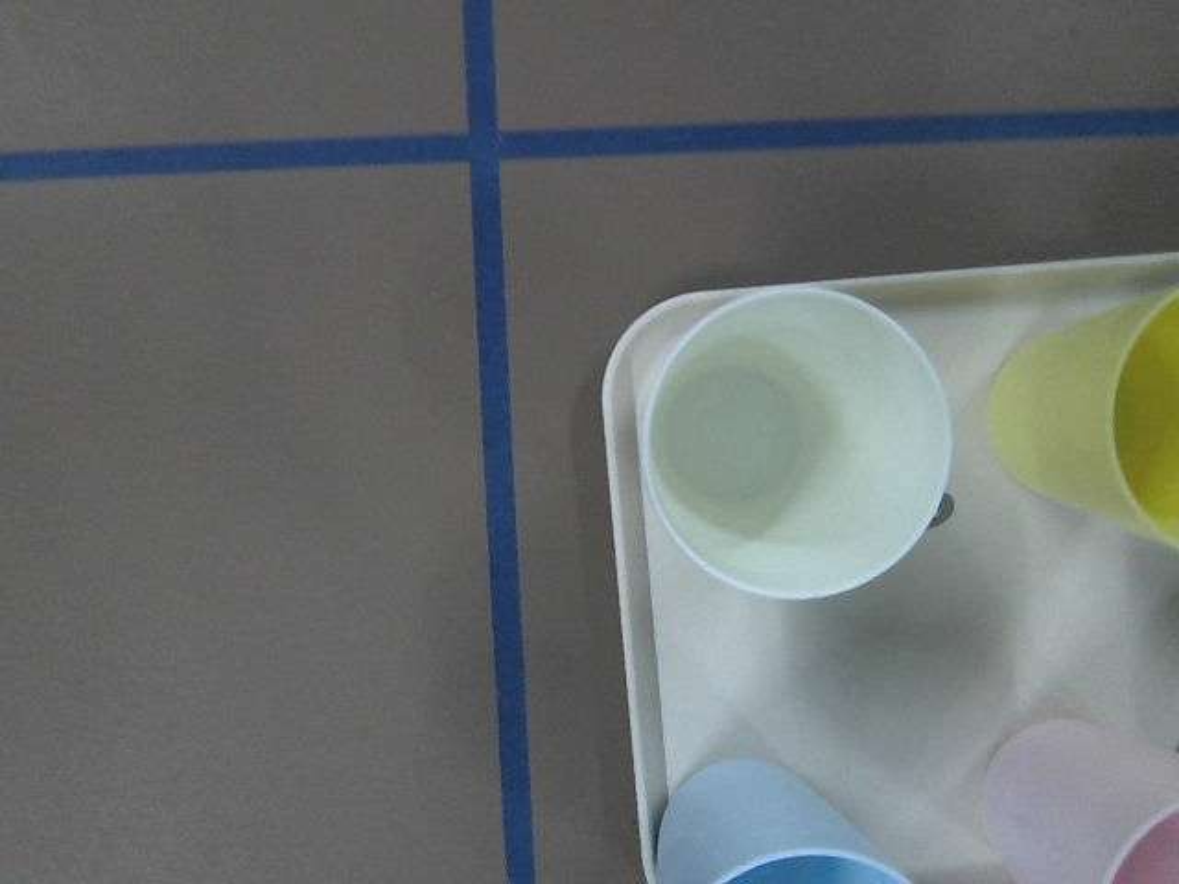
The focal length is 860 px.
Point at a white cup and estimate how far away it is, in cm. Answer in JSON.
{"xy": [796, 431], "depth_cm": 26.4}
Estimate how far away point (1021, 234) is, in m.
0.27
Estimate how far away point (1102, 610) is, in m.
0.27
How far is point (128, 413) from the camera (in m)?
0.27
